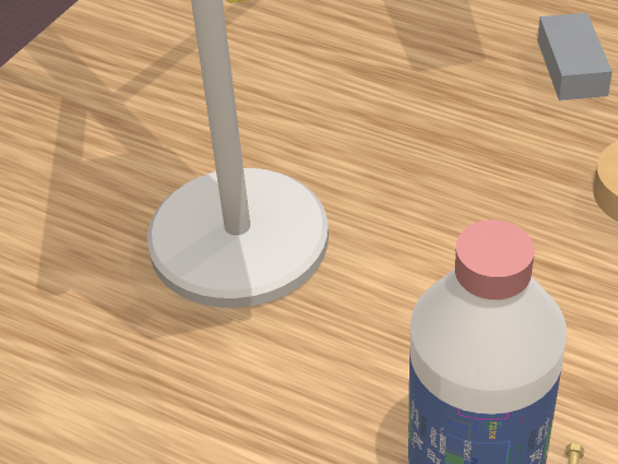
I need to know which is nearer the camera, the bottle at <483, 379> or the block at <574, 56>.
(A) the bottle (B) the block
A
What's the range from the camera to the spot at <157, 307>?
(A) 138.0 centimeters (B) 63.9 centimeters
B
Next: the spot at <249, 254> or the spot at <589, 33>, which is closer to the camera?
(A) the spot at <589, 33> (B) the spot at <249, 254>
B
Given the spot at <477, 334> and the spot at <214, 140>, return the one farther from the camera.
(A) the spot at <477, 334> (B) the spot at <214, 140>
B
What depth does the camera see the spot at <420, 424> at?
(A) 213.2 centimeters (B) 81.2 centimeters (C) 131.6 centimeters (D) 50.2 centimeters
D
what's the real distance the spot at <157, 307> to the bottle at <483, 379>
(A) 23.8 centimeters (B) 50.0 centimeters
A
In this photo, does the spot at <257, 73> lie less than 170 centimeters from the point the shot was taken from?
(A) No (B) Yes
B
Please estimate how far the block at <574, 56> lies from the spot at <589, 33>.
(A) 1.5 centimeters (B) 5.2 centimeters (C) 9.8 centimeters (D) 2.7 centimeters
D
